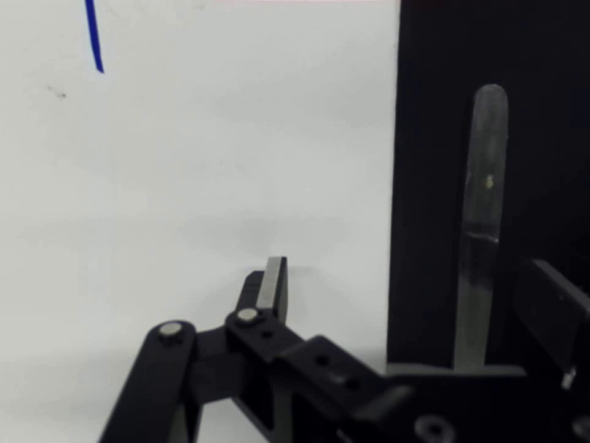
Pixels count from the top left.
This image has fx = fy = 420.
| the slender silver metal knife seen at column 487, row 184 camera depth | 0.15 metres |
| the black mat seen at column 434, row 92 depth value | 0.15 metres |
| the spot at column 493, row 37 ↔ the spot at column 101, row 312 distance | 0.18 metres |
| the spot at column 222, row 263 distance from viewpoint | 0.16 metres |
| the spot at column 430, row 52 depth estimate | 0.15 metres |
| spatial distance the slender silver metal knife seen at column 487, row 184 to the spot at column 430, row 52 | 0.05 metres |
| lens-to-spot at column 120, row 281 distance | 0.16 metres |
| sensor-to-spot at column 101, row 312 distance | 0.17 metres |
